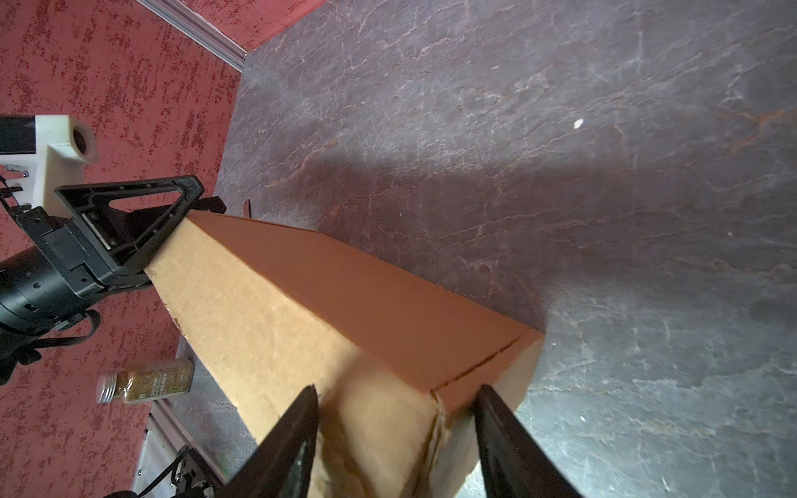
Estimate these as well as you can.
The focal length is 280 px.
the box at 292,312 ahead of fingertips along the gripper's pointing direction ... 31 millimeters
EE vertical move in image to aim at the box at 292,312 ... up
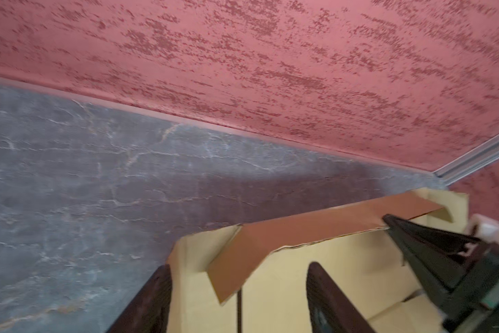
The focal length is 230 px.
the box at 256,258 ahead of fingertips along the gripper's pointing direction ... 52 millimeters
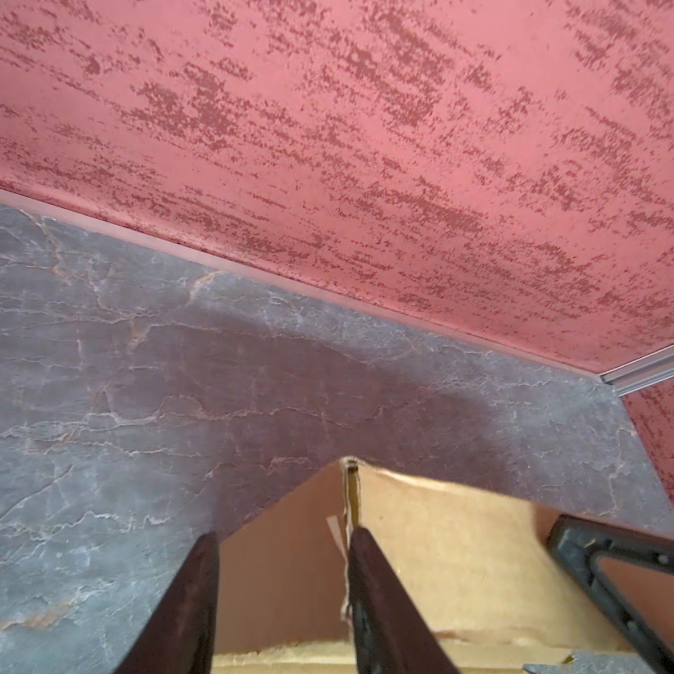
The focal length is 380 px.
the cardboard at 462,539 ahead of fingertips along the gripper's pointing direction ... 32 millimeters
